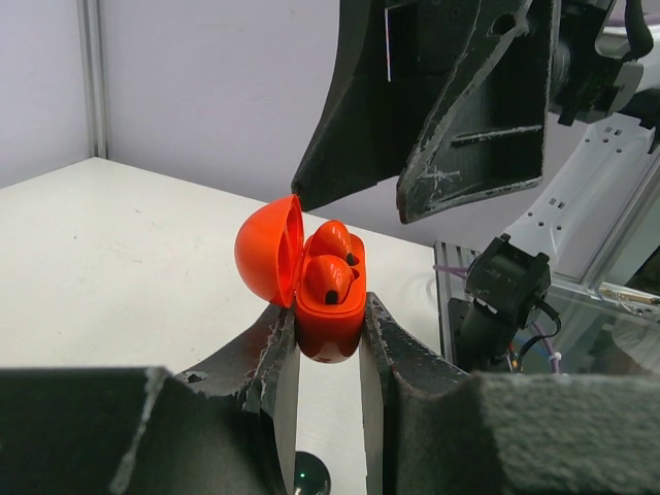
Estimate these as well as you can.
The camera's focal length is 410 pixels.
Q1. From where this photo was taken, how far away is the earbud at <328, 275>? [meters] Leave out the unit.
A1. 0.112

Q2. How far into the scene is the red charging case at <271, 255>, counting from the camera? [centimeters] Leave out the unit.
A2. 10.8

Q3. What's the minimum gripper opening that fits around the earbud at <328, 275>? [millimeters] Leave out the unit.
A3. 13

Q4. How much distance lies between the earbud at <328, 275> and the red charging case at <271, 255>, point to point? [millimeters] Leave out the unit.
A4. 17

